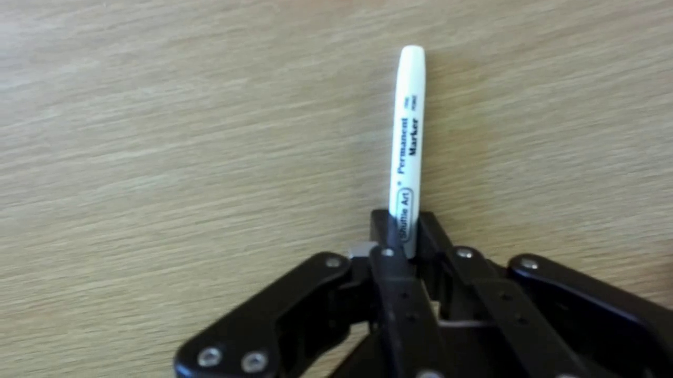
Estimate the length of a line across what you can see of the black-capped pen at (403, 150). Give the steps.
Real size: about 1.2 cm
Edges: (392, 150), (422, 152)
Size in the image = sqrt((422 - 392)^2 + (152 - 150)^2) = 30 px
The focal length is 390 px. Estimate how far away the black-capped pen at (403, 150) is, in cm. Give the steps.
Depth = focal length * real size / size in the image = 390 * 1.2 / 30 = 15.6 cm
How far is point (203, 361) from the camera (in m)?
0.081
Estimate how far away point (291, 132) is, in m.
0.159
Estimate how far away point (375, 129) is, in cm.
15.9
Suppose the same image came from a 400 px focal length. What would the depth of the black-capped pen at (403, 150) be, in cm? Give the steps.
Depth = focal length * real size / size in the image = 400 * 1.2 / 30 = 16.0 cm
